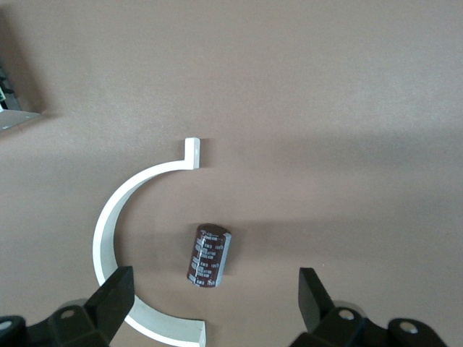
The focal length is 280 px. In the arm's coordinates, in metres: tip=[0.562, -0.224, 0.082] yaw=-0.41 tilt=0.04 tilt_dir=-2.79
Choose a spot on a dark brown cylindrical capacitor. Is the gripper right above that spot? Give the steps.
Dark brown cylindrical capacitor: pixel (210, 252)
Going straight down, the gripper lands at: (223, 244)
Error right in the picture ≈ -0.011 m
Error up in the picture ≈ -0.006 m
Picture right, in the arm's axes = (cos(yaw), sin(yaw)) = (cos(-0.41), sin(-0.41)) = (0.917, -0.399)
Picture up, in the arm's axes = (-sin(yaw), cos(yaw)) = (0.399, 0.917)
Move = error right × picture right + error up × picture up = -0.011 × (0.917, -0.399) + (-0.006) × (0.399, 0.917) = (-0.012, -0.001) m
Goal = tip + move = (0.562, -0.224) + (-0.012, -0.001) = (0.550, -0.225) m
Distance to move = √((-0.012)² + (-0.001)²) = 0.012 m
Lined up (within 0.02 m)? 0.012 < 0.02, so yes
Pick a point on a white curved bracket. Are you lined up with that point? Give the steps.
White curved bracket: pixel (168, 329)
Going straight down, the gripper lands at: (223, 244)
Error right in the picture ≈ -0.052 m
Error up in the picture ≈ -0.085 m
Picture right, in the arm's axes = (cos(yaw), sin(yaw)) = (cos(-0.41), sin(-0.41)) = (0.917, -0.399)
Picture up, in the arm's axes = (-sin(yaw), cos(yaw)) = (0.399, 0.917)
Move = error right × picture right + error up × picture up = -0.052 × (0.917, -0.399) + (-0.085) × (0.399, 0.917) = (-0.082, -0.057) m
Goal = tip + move = (0.562, -0.224) + (-0.082, -0.057) = (0.480, -0.281) m
Distance to move = √((-0.082)² + (-0.057)²) = 0.100 m
Lined up (within 0.02 m)? 0.100 ≥ 0.02, so no
